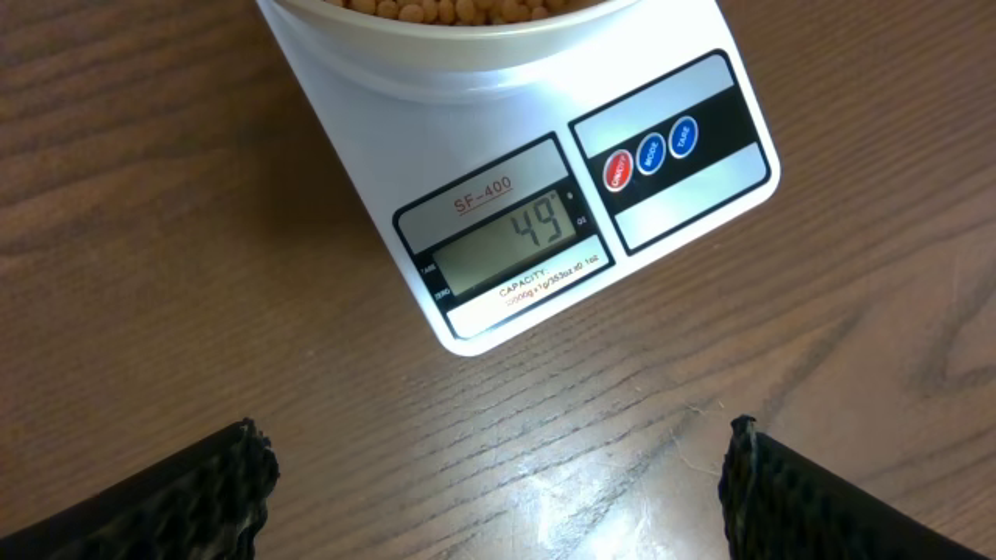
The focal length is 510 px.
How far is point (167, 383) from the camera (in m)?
0.192
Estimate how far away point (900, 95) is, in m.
0.226
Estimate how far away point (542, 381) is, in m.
0.209
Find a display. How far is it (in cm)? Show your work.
Pixel: (534, 227)
Opposite edges: (441, 274), (567, 211)
Size in the image = √((567 - 441)² + (274 - 211)²) = 141 px
Physical size ≈ 5.2 cm
Depth = focal length · physical size / size in the image = 510 · 5.2 / 141 = 18.8 cm
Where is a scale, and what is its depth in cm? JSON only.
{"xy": [545, 170], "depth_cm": 18.6}
